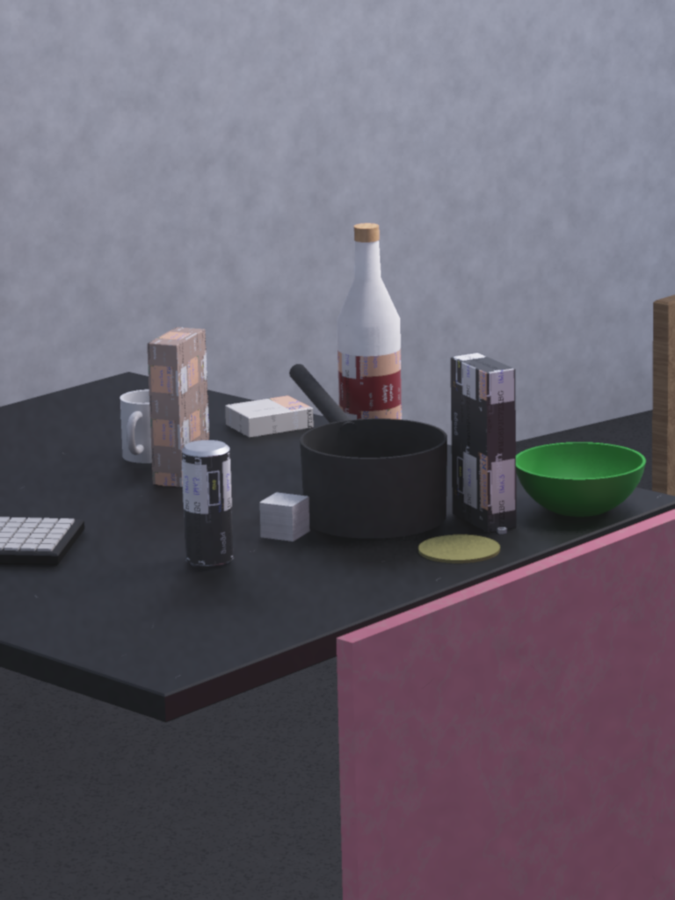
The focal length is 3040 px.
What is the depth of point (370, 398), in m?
3.65
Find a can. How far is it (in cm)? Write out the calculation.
Position in the image: (207, 504)
Edge pixels: (205, 440), (209, 567)
Apparent size = sqrt((209 - 205)^2 + (567 - 440)^2) = 127 px
Physical size: about 14.0 cm
Depth = focal length * physical size / apparent size = 3040 * 14.0 / 127 = 335.1 cm
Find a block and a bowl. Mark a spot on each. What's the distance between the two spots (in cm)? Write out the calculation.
Block: at (284, 517), depth: about 343.7 cm
Bowl: at (579, 476), depth: about 358.6 cm
Gap in the image plane: about 34.9 cm
Depth gap = 358.6 - 343.7 = 14.9 cm
Distance = sqrt(gap in the image plane^2 + depth gap^2) = sqrt(34.9^2 + 14.9^2) = 37.9 cm
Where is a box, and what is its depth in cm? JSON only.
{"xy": [269, 416], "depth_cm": 386.4}
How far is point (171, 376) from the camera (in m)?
3.62
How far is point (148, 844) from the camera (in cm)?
488.7
